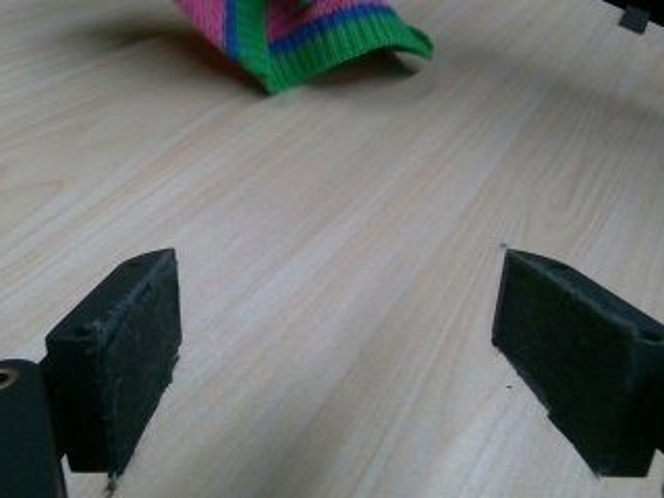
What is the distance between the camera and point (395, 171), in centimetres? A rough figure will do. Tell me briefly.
The distance from the camera to point (395, 171) is 22 centimetres.

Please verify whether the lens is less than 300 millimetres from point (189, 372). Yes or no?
Yes

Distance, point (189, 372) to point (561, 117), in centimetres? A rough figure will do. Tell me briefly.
Point (189, 372) and point (561, 117) sit about 26 centimetres from each other.

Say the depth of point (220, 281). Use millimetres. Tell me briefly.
Point (220, 281) lies at roughly 161 millimetres from the camera.

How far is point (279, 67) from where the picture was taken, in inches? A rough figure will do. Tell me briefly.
From where the picture was taken, point (279, 67) is about 9 inches away.

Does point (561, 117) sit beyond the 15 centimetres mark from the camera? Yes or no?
Yes

